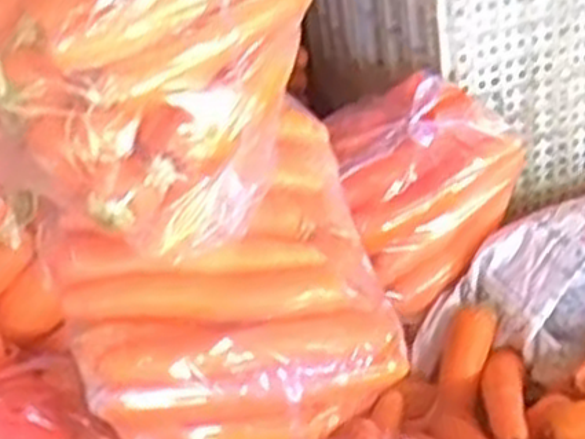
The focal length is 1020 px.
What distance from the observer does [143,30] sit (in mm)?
763

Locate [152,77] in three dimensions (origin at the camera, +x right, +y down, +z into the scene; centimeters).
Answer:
(-9.9, -10.2, 74.8)

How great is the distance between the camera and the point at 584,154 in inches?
57.51

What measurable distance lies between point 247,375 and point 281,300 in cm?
8.0

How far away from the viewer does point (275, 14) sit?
850mm

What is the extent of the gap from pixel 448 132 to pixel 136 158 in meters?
0.508

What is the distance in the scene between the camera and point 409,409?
108.6cm

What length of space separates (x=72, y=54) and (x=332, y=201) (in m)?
0.283

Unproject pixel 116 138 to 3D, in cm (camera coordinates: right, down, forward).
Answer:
(-12.4, -5.8, 74.7)

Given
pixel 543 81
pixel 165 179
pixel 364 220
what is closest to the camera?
pixel 165 179

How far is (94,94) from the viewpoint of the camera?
0.741 meters

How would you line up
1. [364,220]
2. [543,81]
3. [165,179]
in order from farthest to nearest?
[543,81] → [364,220] → [165,179]

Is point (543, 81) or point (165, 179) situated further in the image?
point (543, 81)

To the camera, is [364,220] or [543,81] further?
[543,81]

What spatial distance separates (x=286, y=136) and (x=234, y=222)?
134 mm

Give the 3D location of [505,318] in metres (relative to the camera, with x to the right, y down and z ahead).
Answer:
(0.246, 0.115, 1.154)

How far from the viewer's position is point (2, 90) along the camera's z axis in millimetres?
780

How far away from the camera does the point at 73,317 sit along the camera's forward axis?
836mm

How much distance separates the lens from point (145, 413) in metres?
0.795

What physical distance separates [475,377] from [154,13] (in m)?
0.569

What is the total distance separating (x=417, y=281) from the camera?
1191 millimetres

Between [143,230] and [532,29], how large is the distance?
773 mm
